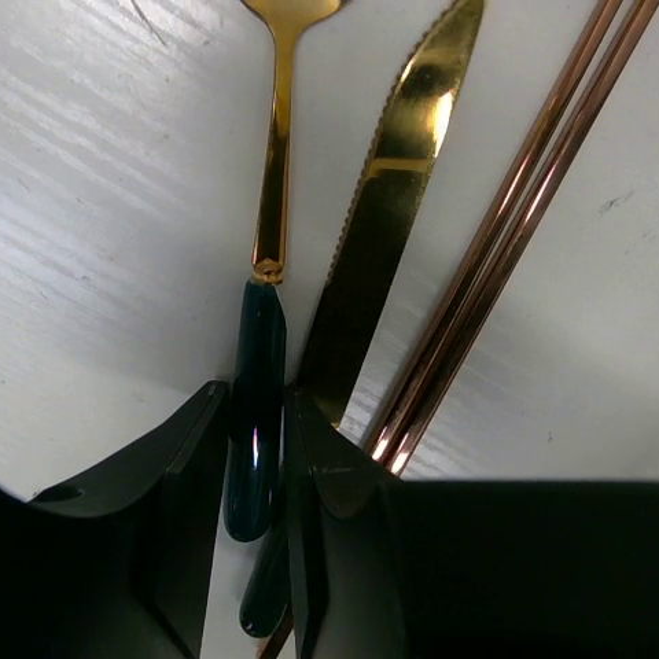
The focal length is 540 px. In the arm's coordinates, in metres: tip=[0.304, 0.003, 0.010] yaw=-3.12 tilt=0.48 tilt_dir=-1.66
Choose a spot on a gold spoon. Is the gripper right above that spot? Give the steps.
Gold spoon: at (287, 35)
Where the gripper would land: (251, 394)
Gap right in the picture ~ 0.009 m
Gap up in the picture ~ 0.088 m
Picture right, in the arm's axes = (cos(yaw), sin(yaw)) = (cos(-3.12), sin(-3.12)) = (-1.000, -0.022)
Picture up, in the arm's axes = (-sin(yaw), cos(yaw)) = (0.022, -1.000)
Move = gap right * picture right + gap up * picture up = 0.009 * (-1.000, -0.022) + 0.088 * (0.022, -1.000) = (-0.007, -0.088) m
Goal = tip + move = (0.304, 0.003) + (-0.007, -0.088) = (0.297, -0.085) m
Distance to move = sqrt((-0.007)**2 + (-0.088)**2) = 0.088 m
Lined up (within 0.02 m)? 0.088 >= 0.02, so no
